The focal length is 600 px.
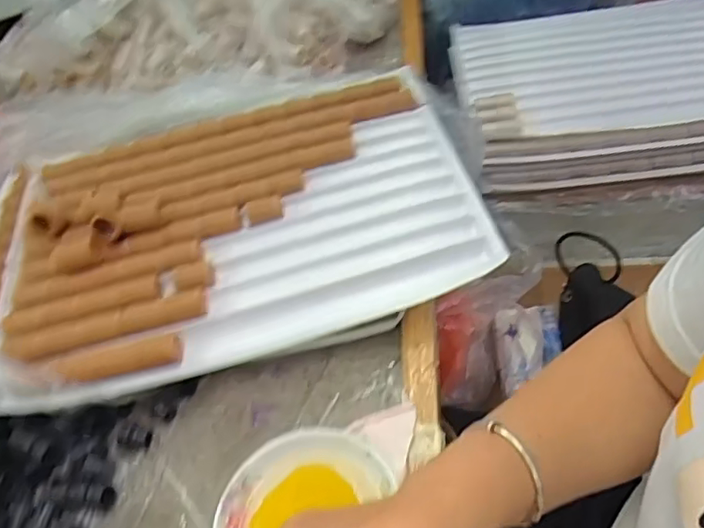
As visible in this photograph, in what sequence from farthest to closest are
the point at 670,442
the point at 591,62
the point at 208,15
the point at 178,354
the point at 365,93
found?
the point at 591,62 → the point at 208,15 → the point at 365,93 → the point at 178,354 → the point at 670,442

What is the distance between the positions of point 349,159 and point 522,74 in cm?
45.8

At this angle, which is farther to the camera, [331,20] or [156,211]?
[331,20]

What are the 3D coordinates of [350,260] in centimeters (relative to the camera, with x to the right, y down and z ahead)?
(-0.1, -0.3, 52.6)

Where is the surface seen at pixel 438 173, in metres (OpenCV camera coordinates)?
(0.084, -0.087, 0.576)

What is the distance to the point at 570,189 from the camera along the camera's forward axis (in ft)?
2.90

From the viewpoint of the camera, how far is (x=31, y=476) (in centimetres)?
50.1

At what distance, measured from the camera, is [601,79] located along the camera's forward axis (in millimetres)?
883

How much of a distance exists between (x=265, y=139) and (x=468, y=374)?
1.401 feet

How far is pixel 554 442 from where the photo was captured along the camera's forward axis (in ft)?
1.09

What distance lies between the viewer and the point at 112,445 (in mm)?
522

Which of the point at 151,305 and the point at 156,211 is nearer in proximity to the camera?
the point at 151,305

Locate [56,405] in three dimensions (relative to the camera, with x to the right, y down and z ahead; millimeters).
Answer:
(-234, 112, 488)

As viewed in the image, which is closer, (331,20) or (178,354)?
(178,354)

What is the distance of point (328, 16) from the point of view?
2.670 feet

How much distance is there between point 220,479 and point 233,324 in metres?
0.12

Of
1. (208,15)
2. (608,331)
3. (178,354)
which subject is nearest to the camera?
(608,331)

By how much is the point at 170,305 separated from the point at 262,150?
0.19 meters

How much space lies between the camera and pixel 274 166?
0.61 meters

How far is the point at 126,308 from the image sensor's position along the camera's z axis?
518 mm

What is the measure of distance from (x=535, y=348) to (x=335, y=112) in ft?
1.31

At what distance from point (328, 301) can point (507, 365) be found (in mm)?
388

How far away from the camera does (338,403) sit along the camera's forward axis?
1.663 feet
